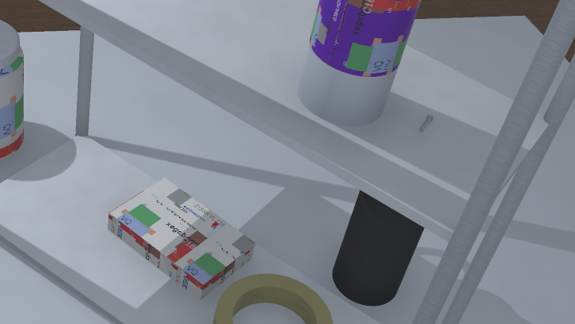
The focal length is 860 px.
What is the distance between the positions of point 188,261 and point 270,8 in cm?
26.3

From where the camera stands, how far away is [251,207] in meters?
0.902

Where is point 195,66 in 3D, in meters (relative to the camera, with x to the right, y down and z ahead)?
(-0.061, -0.063, 0.572)

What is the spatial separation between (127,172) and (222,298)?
203 mm

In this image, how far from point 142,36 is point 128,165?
13.18 inches

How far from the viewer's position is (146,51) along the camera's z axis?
574 mm

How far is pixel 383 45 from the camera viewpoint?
518 mm

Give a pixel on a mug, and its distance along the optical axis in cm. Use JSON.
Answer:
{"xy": [375, 252], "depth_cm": 78.6}

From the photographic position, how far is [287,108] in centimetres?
55.8

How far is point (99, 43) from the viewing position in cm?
106.7

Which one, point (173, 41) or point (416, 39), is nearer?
point (173, 41)

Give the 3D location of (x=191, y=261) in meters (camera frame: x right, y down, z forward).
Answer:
(-0.088, 0.091, 0.789)

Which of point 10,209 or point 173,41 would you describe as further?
point 10,209

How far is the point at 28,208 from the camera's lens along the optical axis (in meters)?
0.831

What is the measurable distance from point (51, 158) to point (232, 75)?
1.246 ft

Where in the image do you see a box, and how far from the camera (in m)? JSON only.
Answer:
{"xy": [181, 237], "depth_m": 0.810}

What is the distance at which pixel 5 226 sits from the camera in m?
0.809

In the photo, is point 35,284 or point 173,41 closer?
point 173,41

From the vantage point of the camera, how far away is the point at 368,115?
1.824 feet
